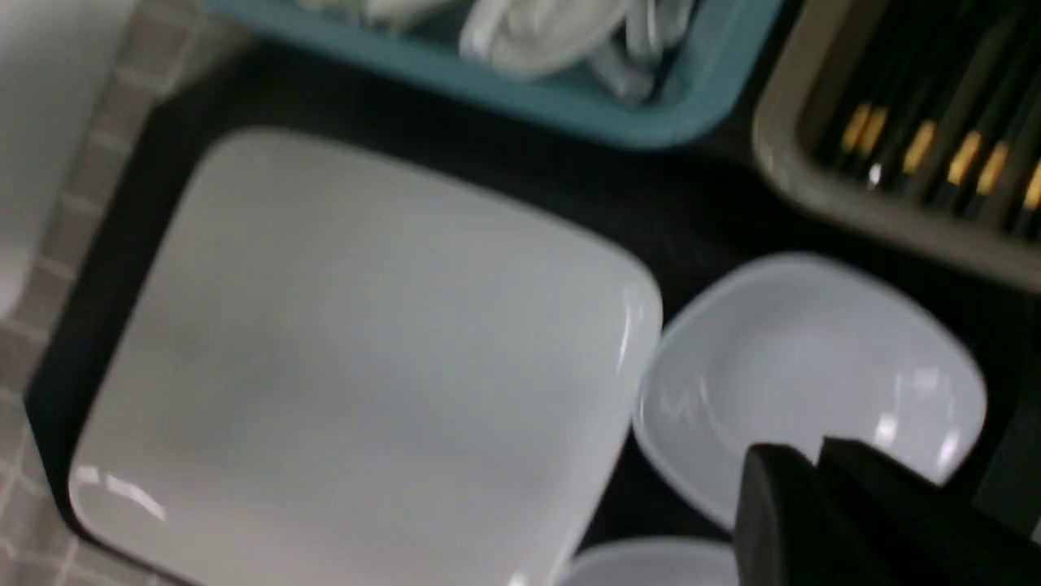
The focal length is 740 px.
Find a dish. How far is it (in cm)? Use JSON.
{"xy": [805, 359], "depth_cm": 31.6}
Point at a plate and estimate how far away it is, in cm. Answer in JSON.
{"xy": [366, 351], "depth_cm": 34.9}
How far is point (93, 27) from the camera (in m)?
0.362
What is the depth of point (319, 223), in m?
0.351
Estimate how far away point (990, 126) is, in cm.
30.0
